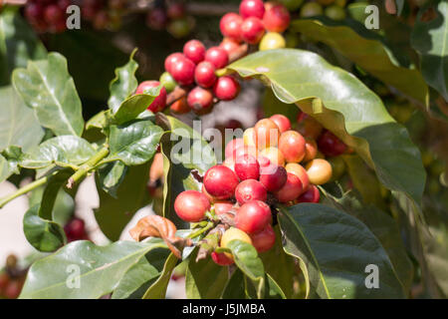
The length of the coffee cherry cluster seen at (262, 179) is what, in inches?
2.7 inches
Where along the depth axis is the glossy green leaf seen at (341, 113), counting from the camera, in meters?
0.361 meters
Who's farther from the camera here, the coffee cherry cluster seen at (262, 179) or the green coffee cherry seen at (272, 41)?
the green coffee cherry
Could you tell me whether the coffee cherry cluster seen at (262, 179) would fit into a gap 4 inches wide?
yep
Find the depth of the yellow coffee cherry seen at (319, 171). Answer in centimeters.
35.5 centimeters
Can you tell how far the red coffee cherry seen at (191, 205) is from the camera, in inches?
12.5 inches
